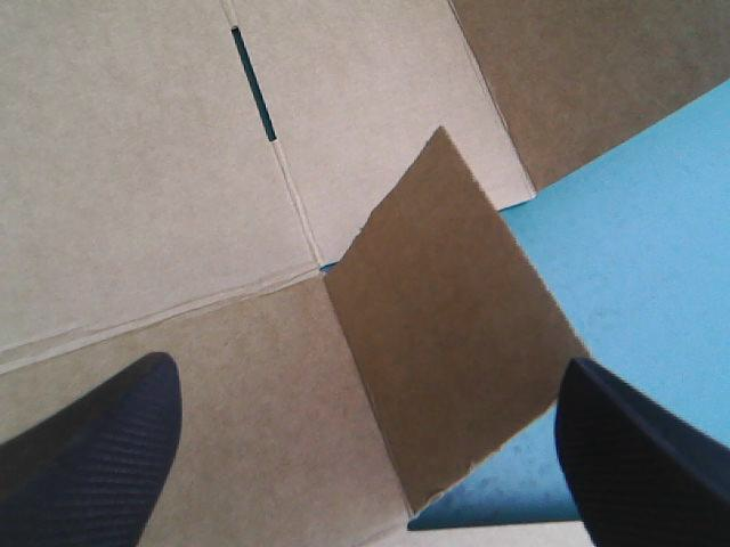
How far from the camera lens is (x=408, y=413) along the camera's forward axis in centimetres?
19.9

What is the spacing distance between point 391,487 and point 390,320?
0.214ft

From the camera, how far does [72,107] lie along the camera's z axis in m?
0.244

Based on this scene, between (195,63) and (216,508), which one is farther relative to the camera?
(195,63)

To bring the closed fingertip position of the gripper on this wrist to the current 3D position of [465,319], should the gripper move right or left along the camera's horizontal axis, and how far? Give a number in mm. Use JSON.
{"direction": "right", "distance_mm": 30}

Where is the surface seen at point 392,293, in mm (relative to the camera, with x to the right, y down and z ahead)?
(10, 17, 200)

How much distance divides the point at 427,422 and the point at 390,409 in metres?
0.021

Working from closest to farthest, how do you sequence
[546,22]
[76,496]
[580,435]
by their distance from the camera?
[76,496]
[580,435]
[546,22]

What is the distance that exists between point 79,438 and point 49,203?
0.574ft

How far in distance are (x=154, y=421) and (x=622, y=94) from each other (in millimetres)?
206

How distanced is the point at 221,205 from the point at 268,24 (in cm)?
9.6

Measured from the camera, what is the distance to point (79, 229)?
0.750 feet

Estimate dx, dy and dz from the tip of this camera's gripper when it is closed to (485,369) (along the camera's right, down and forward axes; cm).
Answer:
(3.5, 0.4, 4.5)

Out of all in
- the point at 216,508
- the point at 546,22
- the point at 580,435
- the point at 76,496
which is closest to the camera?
the point at 76,496

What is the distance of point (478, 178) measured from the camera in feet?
0.851

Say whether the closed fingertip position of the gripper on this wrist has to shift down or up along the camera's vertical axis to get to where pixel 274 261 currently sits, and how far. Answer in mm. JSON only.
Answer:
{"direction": "up", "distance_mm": 26}

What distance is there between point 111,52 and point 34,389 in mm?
147

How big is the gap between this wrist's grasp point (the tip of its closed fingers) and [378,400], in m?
0.097

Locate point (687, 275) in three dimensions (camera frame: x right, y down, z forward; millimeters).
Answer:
(150, 13, 263)

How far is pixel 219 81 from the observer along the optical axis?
25.9 cm

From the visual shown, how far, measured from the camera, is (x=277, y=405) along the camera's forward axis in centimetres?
21.7

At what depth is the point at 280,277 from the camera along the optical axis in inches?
9.24

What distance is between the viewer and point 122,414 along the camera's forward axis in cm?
9.5

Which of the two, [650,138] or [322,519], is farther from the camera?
[650,138]

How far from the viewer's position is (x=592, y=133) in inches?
9.22

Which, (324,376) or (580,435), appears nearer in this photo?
(580,435)

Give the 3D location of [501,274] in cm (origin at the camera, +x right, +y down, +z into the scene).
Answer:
(3.9, 0.8, 16.1)
